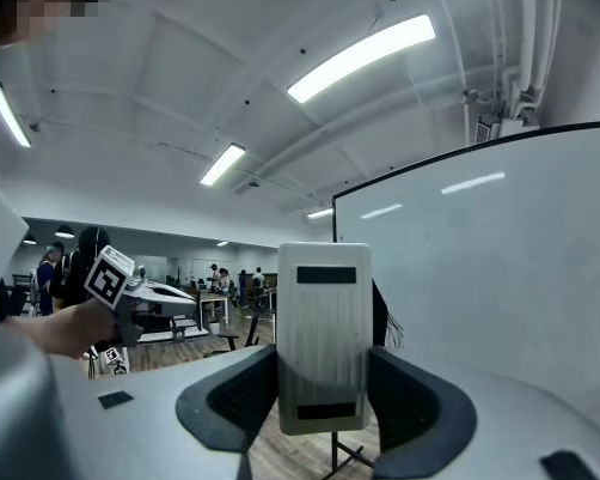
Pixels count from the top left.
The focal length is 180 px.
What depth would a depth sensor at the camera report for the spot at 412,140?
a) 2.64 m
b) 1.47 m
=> a) 2.64 m
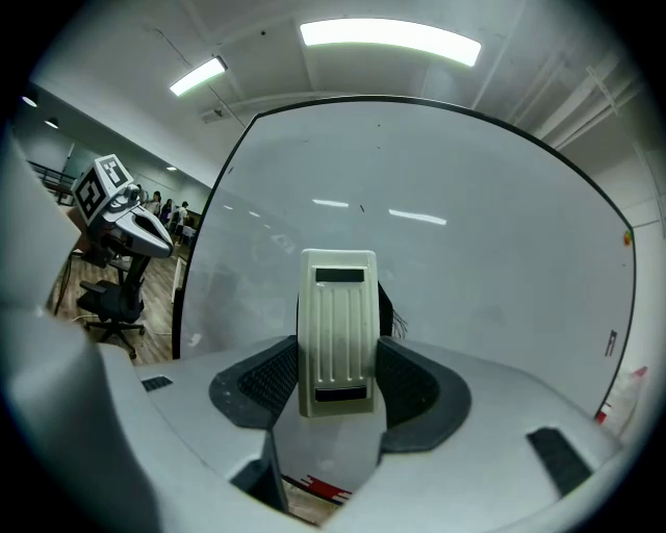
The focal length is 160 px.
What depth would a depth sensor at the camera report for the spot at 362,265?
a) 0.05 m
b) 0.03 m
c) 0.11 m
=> c) 0.11 m
